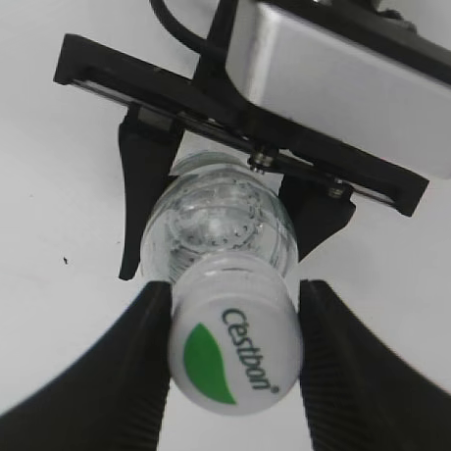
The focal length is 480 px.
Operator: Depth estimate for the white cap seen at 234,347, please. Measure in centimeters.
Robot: The white cap seen at 234,347 sits about 11 cm away.
